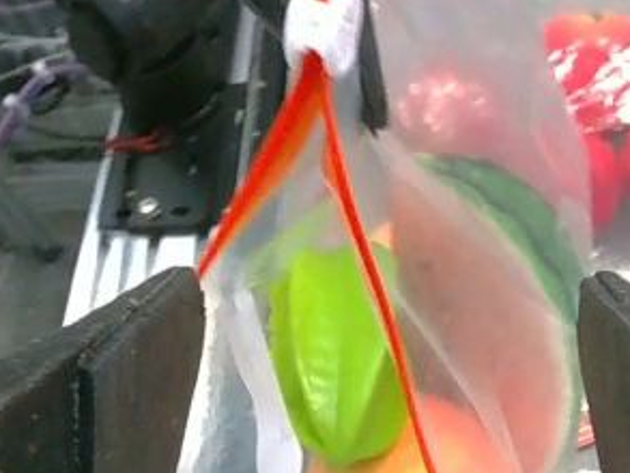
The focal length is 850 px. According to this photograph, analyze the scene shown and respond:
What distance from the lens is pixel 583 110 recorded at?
0.447m

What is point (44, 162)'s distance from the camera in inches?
51.66

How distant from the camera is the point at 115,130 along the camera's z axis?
571 millimetres

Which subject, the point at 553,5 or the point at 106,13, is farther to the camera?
the point at 553,5

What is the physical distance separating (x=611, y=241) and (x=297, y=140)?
0.374 meters

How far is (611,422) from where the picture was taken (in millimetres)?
122

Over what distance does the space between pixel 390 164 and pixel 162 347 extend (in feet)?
0.289

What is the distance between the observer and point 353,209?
16.8 cm

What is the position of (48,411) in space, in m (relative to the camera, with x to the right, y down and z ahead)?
(-0.025, 0.017, 0.087)

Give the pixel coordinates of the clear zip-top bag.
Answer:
[428,381]

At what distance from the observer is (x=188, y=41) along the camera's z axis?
19.88 inches

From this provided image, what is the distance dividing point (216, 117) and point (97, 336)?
1.523 feet

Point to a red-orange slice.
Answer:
(504, 317)

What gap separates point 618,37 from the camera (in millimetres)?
453

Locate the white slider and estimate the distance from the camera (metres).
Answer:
(321, 26), 0.148 metres

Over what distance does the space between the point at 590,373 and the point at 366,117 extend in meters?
0.073

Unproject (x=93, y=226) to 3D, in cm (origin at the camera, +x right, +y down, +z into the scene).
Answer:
(-13.5, -0.7, 54.2)

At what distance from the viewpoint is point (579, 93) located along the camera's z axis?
0.448m
